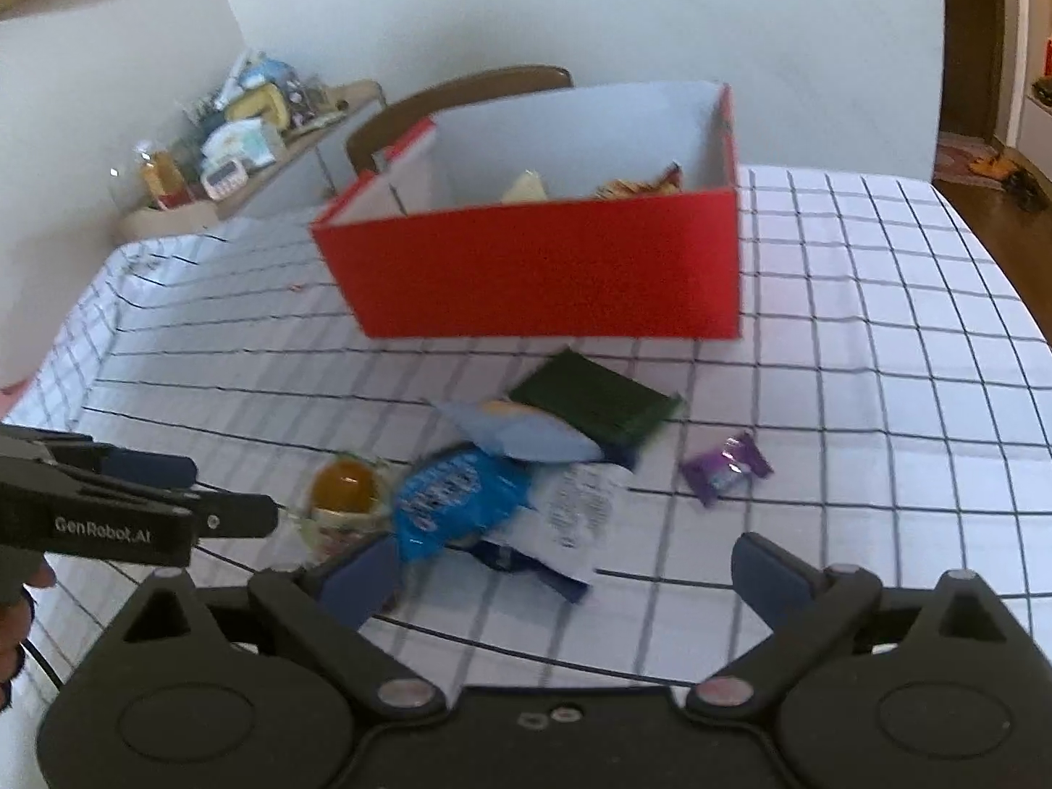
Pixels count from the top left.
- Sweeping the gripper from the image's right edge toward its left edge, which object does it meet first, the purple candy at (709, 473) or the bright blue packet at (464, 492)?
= the purple candy
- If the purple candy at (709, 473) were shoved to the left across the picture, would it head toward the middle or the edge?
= the middle
